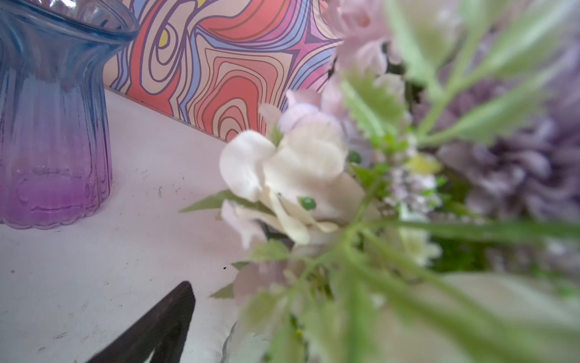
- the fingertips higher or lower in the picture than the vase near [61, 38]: lower
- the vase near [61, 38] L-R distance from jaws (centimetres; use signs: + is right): -14.6
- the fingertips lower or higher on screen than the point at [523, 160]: lower
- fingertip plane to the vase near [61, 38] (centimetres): 9.0
